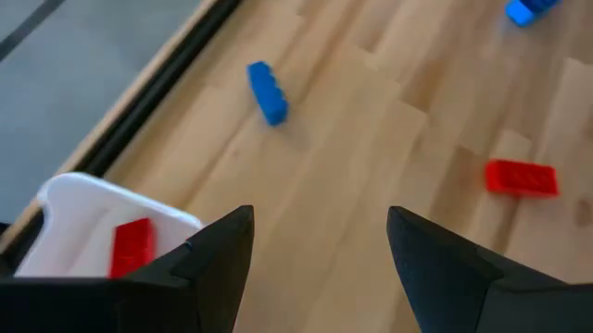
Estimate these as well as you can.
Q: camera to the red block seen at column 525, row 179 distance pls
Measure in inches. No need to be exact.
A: 12 inches.
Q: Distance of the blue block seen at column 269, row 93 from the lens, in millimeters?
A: 316 millimeters.
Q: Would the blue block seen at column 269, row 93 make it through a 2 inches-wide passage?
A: Yes.
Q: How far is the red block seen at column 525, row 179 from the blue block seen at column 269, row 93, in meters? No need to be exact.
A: 0.28 meters.
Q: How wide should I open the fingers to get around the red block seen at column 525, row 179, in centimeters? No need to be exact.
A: 4 centimeters.
